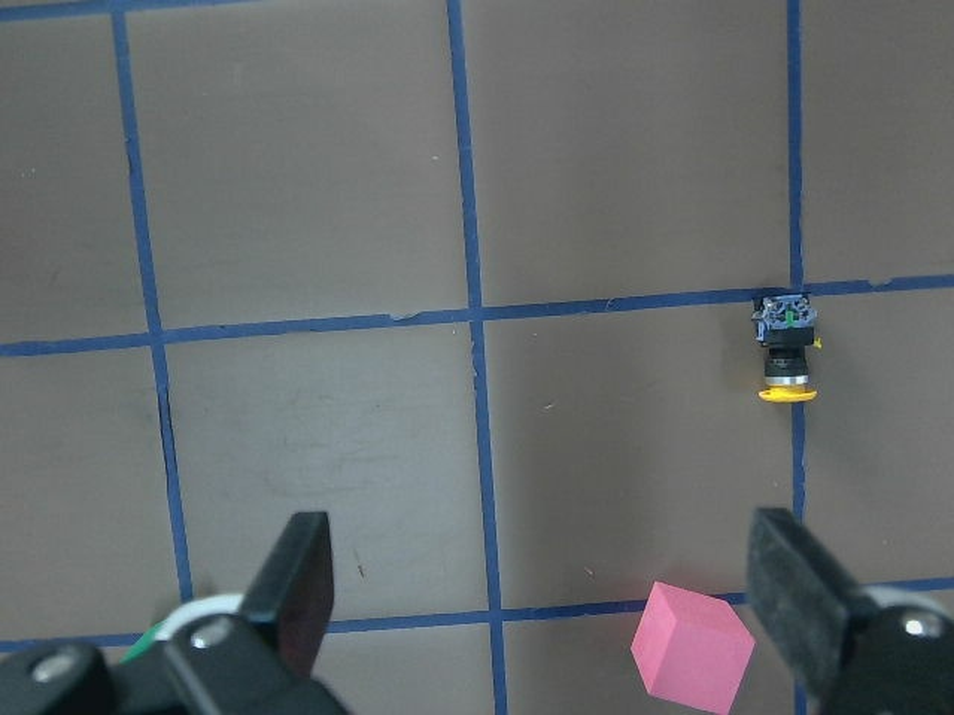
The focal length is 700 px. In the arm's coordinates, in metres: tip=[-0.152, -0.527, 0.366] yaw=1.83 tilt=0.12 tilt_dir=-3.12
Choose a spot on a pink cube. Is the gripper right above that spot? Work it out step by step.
Pink cube: pixel (693, 647)
Going straight down, the gripper lands at: (503, 361)
Offset right in the picture ≈ 0.126 m
Offset up in the picture ≈ -0.194 m
Picture right, in the arm's axes = (cos(yaw), sin(yaw)) = (cos(1.83), sin(1.83)) = (-0.256, 0.967)
Picture up, in the arm's axes = (-sin(yaw), cos(yaw)) = (-0.967, -0.256)
Move = offset right × picture right + offset up × picture up = 0.126 × (-0.256, 0.967) + (-0.194) × (-0.967, -0.256) = (0.155, 0.172) m
Goal = tip + move = (-0.152, -0.527) + (0.155, 0.172) = (0.003, -0.355) m
Distance to move = √(0.155² + 0.172²) = 0.232 m
Lined up (within 0.02 m)? 0.232 ≥ 0.02, so no
